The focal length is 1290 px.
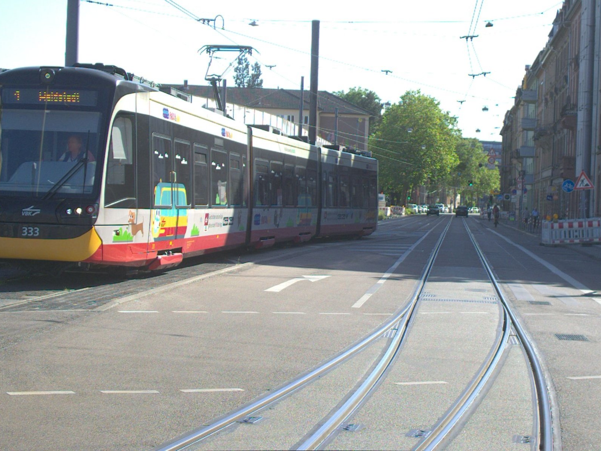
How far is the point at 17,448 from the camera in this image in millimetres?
8063

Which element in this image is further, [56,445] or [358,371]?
[358,371]

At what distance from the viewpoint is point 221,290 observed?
2163 cm

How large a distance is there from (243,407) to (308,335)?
5.24 m

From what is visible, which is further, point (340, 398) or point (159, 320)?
point (159, 320)

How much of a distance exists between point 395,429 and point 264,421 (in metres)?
0.96

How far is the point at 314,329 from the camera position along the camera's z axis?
1614cm

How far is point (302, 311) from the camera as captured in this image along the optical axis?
18.7 meters

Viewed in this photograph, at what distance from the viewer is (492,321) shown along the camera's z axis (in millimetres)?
18390

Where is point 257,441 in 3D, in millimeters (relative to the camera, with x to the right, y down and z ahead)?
(-288, 1442, 8657)

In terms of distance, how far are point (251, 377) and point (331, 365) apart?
4.69 ft

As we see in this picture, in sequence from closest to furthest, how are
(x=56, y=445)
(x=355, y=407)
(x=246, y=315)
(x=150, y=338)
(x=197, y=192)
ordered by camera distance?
(x=56, y=445) → (x=355, y=407) → (x=150, y=338) → (x=246, y=315) → (x=197, y=192)

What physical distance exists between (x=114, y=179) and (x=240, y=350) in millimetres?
6940

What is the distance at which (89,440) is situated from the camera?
845cm

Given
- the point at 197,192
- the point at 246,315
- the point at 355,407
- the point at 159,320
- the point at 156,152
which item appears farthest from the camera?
the point at 197,192

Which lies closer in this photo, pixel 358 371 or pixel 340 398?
pixel 340 398

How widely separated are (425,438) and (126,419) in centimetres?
214

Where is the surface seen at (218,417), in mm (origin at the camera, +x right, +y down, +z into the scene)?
(-603, 1410, 9511)

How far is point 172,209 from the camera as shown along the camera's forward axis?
22.7 metres

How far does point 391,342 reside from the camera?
15332 mm

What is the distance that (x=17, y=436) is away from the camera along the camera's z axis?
8.48 meters

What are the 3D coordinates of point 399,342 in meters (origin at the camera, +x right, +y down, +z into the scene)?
(1.17, 1.37, 15.16)

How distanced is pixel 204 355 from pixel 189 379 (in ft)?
5.57
